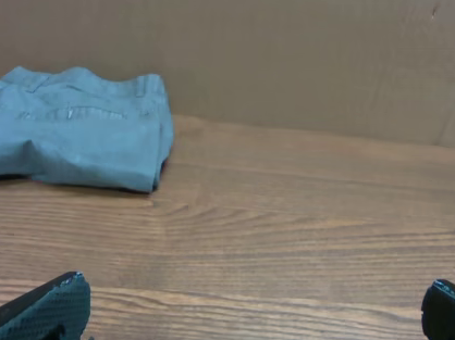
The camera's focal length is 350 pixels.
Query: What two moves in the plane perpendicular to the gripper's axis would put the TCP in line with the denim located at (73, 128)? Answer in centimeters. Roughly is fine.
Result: Left: 22 cm / down: 7 cm
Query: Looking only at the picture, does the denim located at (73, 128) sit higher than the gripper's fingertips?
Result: Yes
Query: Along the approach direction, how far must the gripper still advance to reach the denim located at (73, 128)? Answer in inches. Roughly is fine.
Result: 13 in
